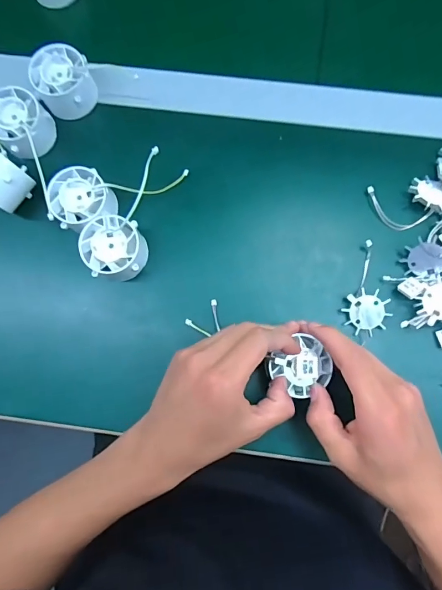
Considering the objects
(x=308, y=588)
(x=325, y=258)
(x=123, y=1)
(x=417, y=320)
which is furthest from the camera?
(x=123, y=1)

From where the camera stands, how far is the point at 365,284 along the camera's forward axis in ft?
1.165

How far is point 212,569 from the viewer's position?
0.251 m

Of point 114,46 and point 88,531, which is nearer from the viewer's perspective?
point 88,531

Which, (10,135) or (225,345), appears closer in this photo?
(225,345)

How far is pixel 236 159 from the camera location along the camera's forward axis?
1.276 ft

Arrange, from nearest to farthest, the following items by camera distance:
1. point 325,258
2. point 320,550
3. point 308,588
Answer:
point 308,588
point 320,550
point 325,258

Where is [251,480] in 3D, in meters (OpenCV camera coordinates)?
(0.027, 0.168, 0.367)

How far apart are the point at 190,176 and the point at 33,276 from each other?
0.678 feet

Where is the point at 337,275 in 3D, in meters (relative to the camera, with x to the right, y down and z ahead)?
(0.107, -0.018, 0.373)

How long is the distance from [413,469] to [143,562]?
189 millimetres

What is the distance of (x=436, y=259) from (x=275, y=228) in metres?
0.145

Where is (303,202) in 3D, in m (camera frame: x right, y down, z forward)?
(0.079, -0.089, 0.386)

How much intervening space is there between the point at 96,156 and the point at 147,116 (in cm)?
6.1

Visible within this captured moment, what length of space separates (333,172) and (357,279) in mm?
101

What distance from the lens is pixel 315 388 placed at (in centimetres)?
30.4

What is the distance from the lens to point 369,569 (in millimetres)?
276

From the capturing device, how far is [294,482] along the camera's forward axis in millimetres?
373

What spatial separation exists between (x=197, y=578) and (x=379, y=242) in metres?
0.290

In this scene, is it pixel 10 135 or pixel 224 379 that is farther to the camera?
pixel 10 135

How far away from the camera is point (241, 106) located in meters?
0.393

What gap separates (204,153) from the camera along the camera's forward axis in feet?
1.276

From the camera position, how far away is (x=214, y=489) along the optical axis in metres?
0.342
